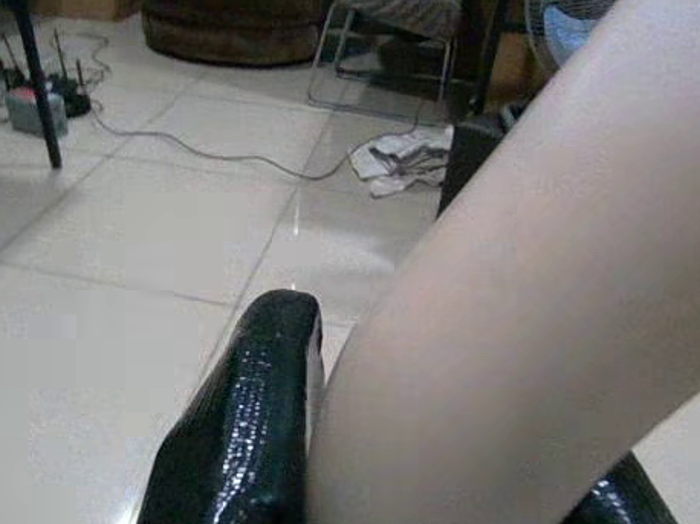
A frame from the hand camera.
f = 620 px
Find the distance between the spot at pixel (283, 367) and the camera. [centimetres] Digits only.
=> 6.8
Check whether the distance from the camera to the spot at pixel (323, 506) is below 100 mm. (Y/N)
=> Y
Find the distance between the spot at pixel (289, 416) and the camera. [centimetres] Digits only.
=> 6.2
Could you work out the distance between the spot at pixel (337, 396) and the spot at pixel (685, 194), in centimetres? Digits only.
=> 3.6
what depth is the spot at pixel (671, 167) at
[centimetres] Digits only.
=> 5.3
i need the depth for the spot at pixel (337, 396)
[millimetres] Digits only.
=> 62
